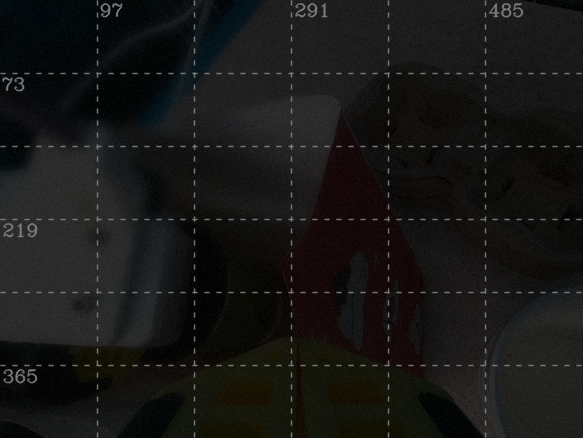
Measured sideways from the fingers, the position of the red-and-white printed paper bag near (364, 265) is 3 centimetres right.
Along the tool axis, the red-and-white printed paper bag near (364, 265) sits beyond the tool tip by 6 centimetres.
